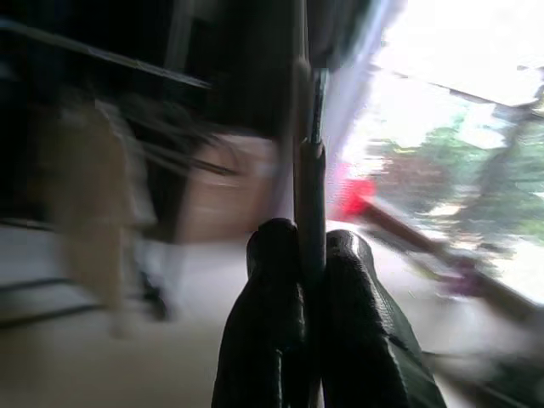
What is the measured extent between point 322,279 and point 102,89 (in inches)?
38.04

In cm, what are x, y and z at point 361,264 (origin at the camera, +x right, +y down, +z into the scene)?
(1.8, 1.3, 7.2)

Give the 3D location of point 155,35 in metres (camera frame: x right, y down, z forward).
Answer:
(-0.303, -0.421, 0.865)

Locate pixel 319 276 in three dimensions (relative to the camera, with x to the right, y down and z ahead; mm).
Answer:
(9, 15, 72)

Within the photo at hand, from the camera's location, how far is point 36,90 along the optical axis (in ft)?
2.742

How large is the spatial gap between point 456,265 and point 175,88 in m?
0.903

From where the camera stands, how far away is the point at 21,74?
0.801 metres

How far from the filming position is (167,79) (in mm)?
865

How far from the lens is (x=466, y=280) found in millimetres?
993

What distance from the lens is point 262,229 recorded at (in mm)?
81

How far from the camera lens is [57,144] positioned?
2.781ft

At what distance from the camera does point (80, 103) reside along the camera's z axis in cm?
82.7

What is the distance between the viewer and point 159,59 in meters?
0.896

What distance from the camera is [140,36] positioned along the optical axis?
0.856 metres

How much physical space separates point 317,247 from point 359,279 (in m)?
0.011
